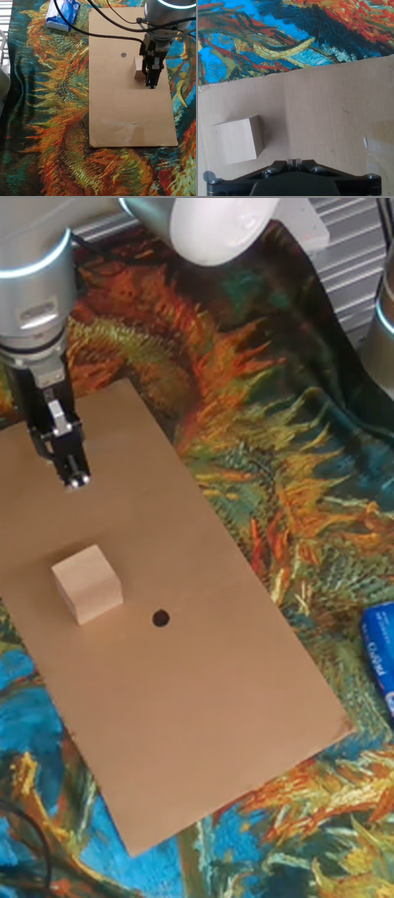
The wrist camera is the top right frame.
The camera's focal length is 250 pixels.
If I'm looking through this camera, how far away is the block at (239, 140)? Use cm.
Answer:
35.8 cm
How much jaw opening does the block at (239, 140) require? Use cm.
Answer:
6.7 cm
